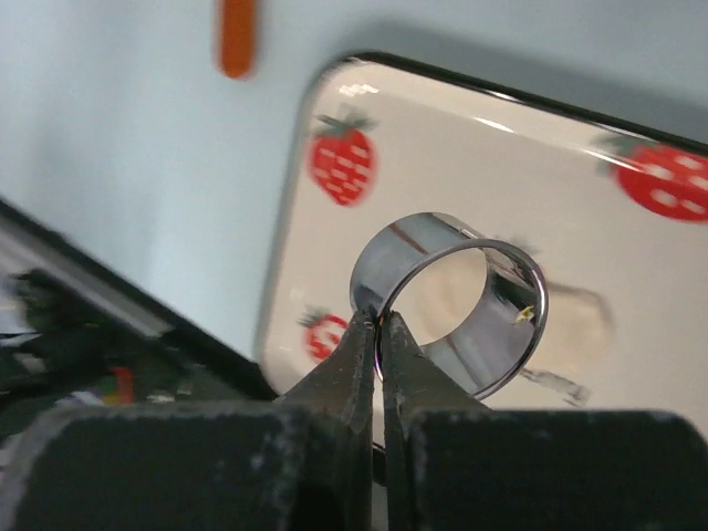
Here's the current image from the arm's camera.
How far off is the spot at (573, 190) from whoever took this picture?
26.9 centimetres
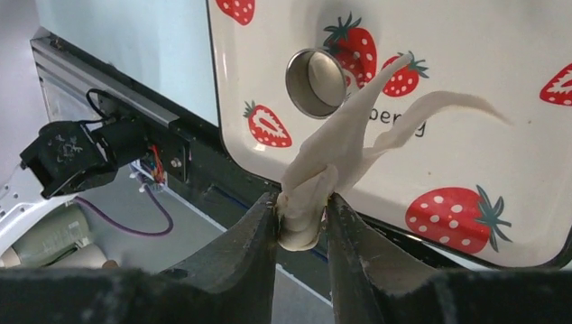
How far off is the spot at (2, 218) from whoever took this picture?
49.8 centimetres
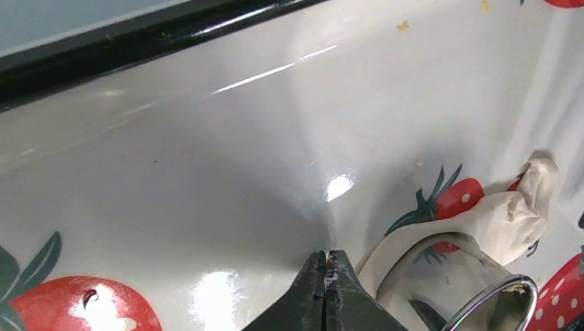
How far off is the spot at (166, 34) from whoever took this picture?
8.0 centimetres
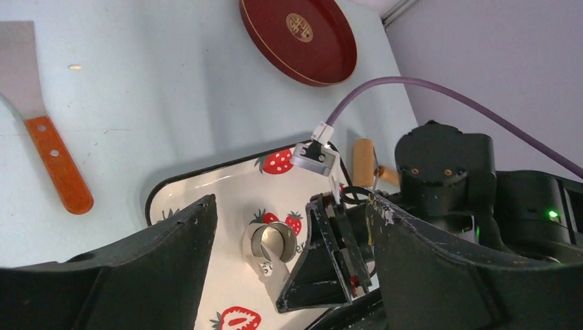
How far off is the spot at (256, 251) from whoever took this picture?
41.1 centimetres
